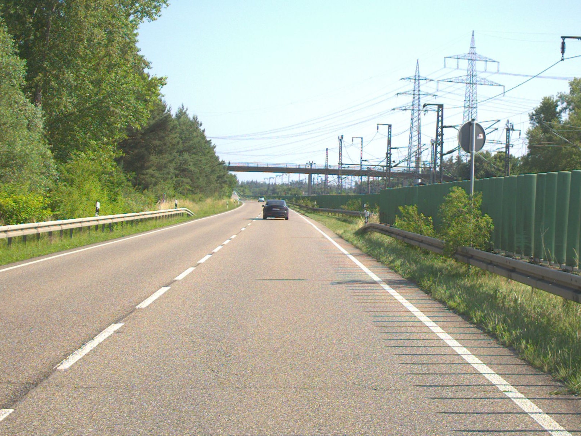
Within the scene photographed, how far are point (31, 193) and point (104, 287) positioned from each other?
72.8 feet

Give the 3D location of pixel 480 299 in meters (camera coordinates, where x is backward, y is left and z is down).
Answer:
(-17.34, -2.65, 1.13)

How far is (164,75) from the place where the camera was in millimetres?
78490

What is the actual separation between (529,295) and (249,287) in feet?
17.3

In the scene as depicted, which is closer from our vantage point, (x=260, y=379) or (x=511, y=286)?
(x=260, y=379)

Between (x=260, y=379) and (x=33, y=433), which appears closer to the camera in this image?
(x=33, y=433)

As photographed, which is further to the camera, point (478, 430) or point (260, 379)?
point (260, 379)

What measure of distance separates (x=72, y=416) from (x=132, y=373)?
2168 millimetres

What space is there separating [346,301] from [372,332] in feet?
14.0

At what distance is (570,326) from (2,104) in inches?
1610

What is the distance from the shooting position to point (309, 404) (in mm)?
9229

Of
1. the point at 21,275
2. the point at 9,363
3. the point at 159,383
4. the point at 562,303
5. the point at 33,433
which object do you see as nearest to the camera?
the point at 33,433

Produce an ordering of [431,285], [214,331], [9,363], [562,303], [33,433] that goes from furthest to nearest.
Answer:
[431,285], [562,303], [214,331], [9,363], [33,433]

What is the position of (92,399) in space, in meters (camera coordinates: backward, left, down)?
(-9.41, 1.50, 1.36)

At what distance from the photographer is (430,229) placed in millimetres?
32124

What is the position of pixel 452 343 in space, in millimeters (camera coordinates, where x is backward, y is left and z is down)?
(-13336, -1738, 1333)

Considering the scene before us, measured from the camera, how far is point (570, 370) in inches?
424

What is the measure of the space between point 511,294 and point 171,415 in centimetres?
948

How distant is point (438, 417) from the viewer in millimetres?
8707

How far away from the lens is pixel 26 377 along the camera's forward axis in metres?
10.4

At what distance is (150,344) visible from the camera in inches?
506

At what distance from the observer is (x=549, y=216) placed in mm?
17362

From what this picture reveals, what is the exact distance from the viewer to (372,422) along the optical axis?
8.51 meters
